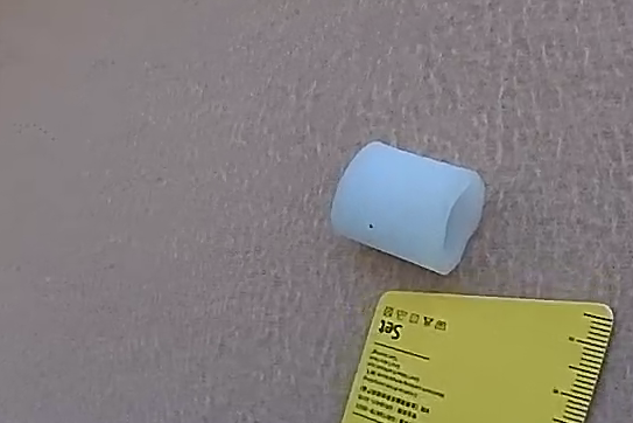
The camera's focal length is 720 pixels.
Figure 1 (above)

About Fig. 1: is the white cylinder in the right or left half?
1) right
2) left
1)
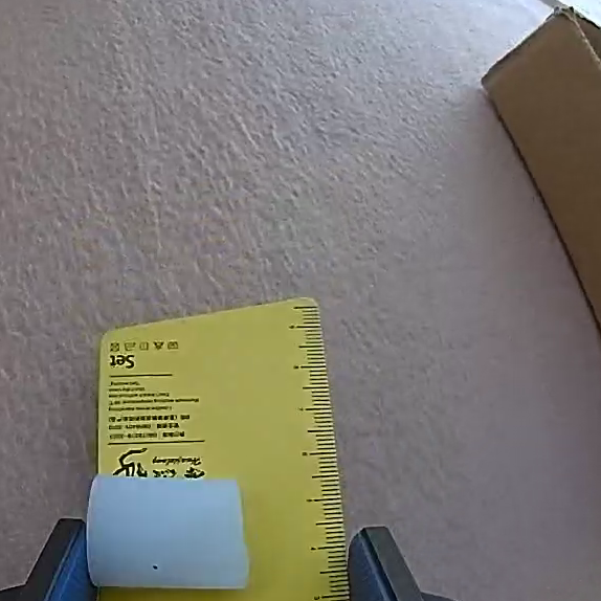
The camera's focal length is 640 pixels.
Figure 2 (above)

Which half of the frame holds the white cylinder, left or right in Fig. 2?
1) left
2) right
1)
